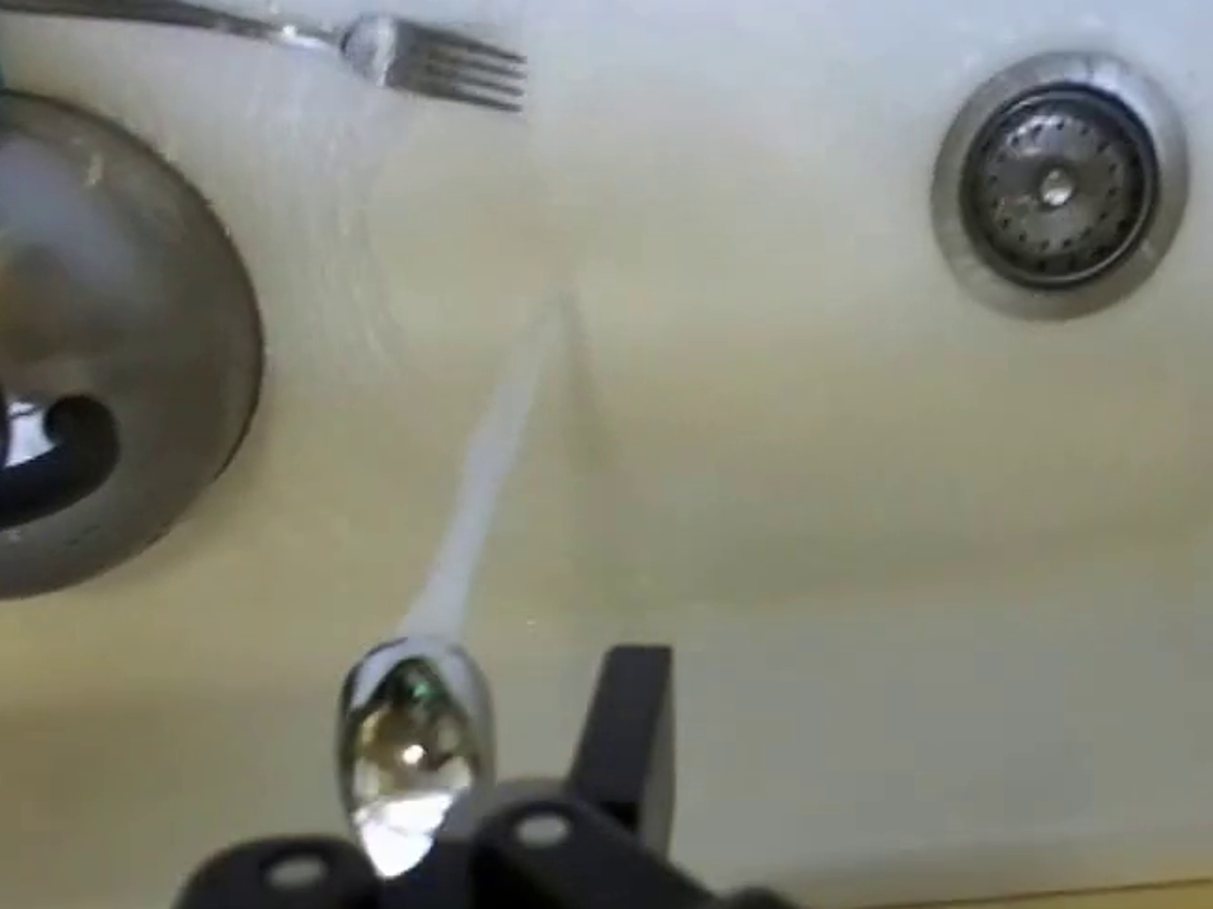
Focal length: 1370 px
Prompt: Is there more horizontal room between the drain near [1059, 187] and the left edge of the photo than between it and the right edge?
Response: yes

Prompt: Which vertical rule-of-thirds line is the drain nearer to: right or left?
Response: right

